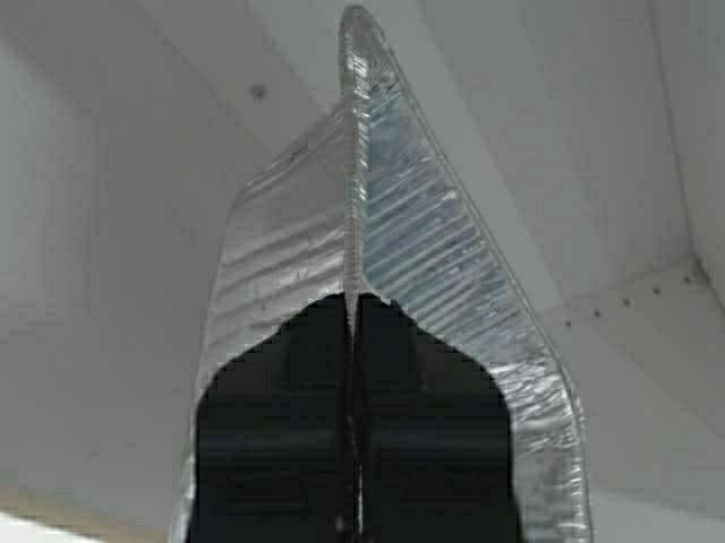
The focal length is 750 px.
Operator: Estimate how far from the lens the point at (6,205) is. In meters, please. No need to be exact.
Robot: 0.51 meters.
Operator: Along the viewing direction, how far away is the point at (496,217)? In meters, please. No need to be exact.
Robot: 0.70 meters.
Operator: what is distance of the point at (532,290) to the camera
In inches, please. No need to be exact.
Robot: 32 inches.
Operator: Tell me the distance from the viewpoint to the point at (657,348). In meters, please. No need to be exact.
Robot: 0.78 meters.
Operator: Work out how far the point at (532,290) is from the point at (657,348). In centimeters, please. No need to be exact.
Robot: 14 centimeters.
